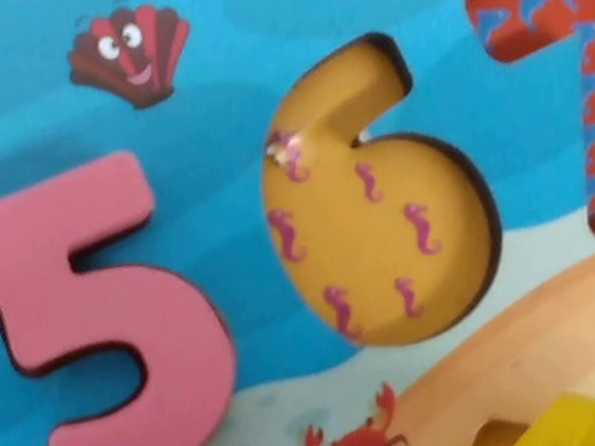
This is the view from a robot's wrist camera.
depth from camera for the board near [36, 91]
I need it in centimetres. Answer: 12.6
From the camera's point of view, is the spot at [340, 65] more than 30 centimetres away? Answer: No
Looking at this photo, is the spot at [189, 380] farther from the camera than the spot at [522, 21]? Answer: No
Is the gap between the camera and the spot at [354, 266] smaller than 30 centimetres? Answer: Yes
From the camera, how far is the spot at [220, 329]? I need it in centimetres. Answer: 12.0
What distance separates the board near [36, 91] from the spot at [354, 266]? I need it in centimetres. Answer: 4.6
